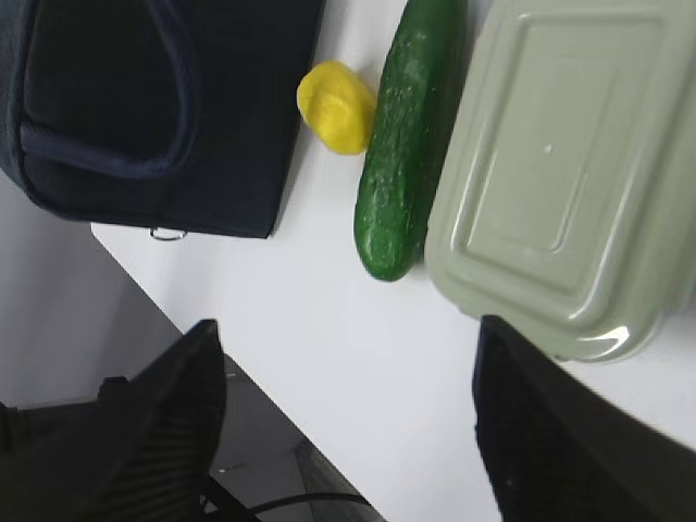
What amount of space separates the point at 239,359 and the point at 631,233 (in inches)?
14.84

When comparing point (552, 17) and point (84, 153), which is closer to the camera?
point (552, 17)

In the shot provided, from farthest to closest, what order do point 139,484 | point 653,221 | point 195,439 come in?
point 653,221, point 195,439, point 139,484

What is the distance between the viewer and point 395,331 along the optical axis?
1.112ft

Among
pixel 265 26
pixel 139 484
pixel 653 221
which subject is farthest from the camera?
pixel 265 26

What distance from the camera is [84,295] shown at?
3.053 feet

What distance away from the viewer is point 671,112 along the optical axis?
0.572ft

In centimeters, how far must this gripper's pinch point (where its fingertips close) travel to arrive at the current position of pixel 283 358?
32.4

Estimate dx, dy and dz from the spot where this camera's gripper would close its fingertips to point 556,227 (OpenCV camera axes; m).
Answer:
(0.078, -0.030, 0.080)

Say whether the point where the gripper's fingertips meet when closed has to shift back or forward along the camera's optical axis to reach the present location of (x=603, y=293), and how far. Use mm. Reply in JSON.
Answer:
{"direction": "forward", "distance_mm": 66}

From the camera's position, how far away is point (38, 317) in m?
0.903

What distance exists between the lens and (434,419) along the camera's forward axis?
31.2 centimetres

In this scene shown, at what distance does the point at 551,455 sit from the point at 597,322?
124 mm

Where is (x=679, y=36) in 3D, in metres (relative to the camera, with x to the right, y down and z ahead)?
(0.106, -0.066, 0.173)

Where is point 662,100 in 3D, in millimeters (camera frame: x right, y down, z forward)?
(102, -46, 176)

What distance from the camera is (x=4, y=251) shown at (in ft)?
2.751

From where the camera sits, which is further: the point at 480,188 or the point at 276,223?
the point at 276,223

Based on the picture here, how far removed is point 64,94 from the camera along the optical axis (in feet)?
0.984

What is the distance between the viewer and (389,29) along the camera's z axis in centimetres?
35.4

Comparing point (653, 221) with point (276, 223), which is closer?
point (653, 221)

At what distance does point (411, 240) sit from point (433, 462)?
0.427 feet

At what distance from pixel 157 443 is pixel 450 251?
0.567 feet

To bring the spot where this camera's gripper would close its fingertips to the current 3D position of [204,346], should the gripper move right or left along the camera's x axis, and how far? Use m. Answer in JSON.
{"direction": "left", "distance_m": 0.027}

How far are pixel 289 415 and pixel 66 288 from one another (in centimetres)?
65.7

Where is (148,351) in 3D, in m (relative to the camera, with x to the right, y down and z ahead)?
(-0.389, 0.213, 1.033)

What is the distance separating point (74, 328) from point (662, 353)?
37.52 inches

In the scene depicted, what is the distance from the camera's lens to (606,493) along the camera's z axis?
63 mm
